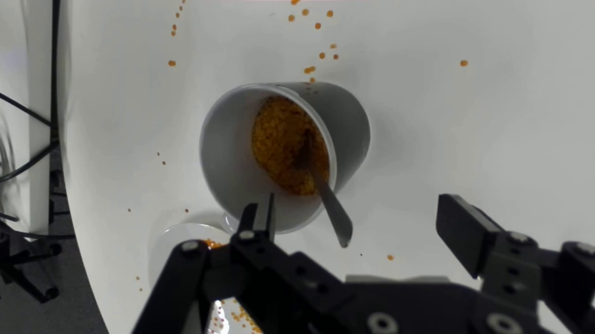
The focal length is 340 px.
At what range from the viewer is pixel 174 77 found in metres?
0.316

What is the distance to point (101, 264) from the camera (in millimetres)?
447

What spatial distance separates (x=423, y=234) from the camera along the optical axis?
0.867 ft

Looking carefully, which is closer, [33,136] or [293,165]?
[293,165]

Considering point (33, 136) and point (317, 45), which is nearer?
point (317, 45)

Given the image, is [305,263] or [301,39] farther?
[301,39]

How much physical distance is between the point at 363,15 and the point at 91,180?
36.0 cm

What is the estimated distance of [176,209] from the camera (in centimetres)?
36.0

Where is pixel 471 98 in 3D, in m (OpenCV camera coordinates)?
(0.116, -0.047, 0.225)

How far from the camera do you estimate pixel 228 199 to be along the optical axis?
0.202 meters

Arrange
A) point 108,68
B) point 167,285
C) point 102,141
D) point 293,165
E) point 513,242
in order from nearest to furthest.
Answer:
point 167,285
point 513,242
point 293,165
point 108,68
point 102,141

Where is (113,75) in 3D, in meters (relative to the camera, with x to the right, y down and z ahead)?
(-0.189, -0.095, 0.349)

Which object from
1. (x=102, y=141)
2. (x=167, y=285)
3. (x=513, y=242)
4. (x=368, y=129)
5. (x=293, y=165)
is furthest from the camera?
(x=102, y=141)

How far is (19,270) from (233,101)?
2.411 m

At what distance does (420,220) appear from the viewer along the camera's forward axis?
26.2cm

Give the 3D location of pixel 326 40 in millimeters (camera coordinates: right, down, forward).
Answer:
(21, -96, 251)

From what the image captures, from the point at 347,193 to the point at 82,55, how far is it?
314mm

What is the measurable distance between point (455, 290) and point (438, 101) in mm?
168

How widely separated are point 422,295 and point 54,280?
229.4cm

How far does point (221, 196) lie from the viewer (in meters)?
0.199

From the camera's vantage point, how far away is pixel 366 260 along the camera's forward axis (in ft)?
0.952

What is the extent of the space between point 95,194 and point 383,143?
1.146 feet

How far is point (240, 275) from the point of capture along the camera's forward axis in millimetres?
111
